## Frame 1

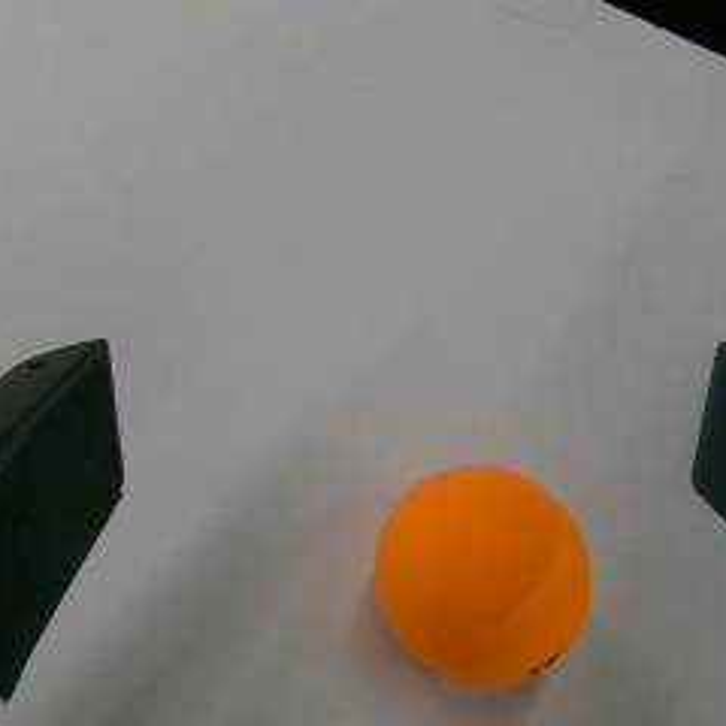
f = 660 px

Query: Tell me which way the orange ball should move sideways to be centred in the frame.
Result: left
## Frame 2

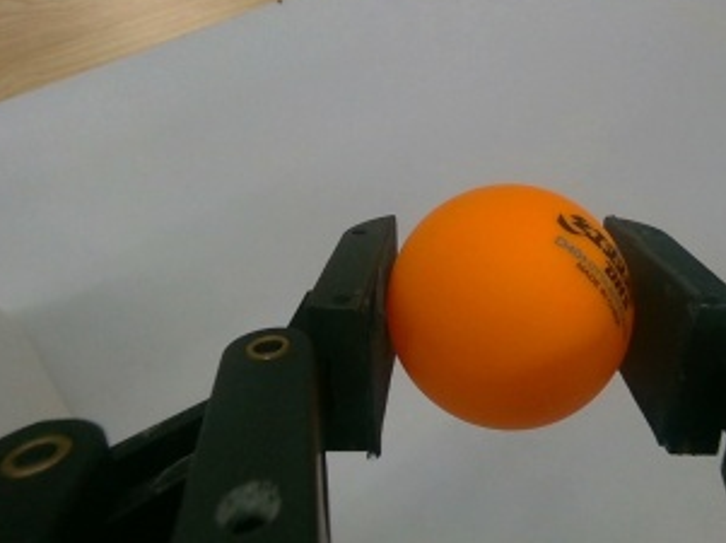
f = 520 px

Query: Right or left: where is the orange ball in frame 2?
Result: right
